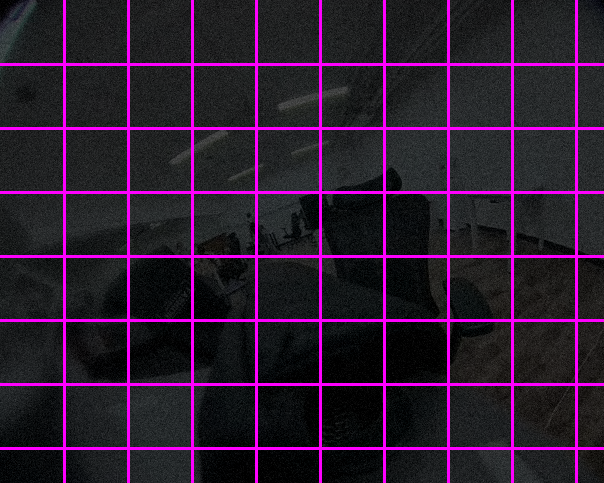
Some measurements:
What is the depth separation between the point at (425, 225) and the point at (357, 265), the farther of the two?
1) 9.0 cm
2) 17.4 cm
2

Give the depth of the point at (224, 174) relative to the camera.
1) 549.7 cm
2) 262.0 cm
1

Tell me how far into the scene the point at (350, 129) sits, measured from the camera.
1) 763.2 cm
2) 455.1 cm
2

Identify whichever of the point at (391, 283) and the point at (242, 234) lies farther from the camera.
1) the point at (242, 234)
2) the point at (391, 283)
1

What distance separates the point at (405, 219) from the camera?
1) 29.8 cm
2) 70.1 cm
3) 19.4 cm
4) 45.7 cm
2

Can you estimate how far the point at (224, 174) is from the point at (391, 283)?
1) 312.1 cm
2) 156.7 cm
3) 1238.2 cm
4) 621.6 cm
4

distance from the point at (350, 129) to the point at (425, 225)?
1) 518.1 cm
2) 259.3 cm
1

